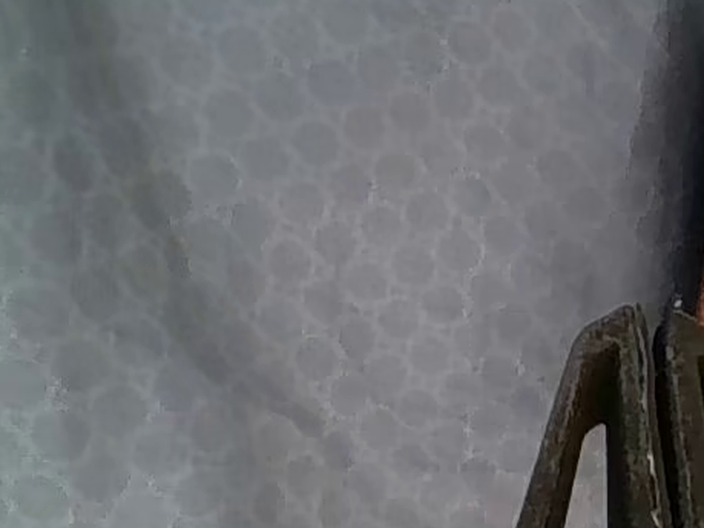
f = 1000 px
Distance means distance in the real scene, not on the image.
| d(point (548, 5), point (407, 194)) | 39 mm |
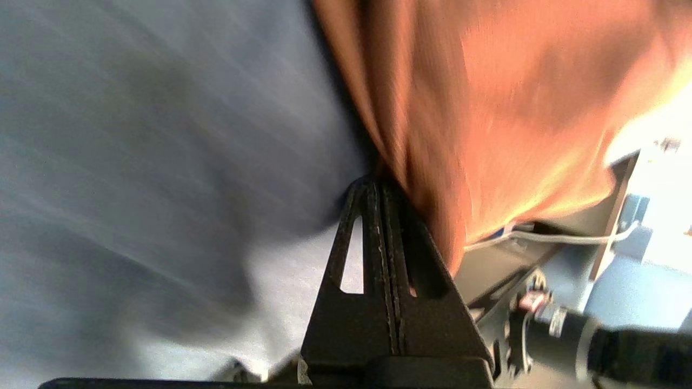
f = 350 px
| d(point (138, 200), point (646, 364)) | 486 mm |
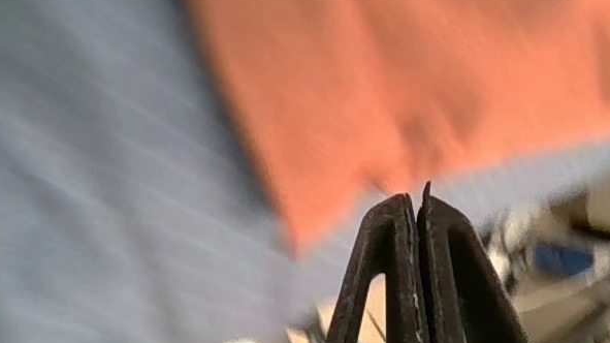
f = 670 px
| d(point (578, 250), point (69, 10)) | 1358 mm |
